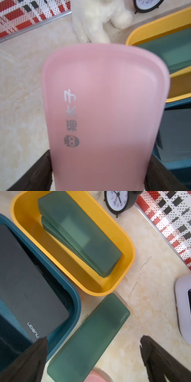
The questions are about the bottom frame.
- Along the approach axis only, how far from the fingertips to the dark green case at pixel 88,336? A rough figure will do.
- Around 10 centimetres to go.
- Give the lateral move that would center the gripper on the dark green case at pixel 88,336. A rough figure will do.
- From here, 1 centimetre to the left.
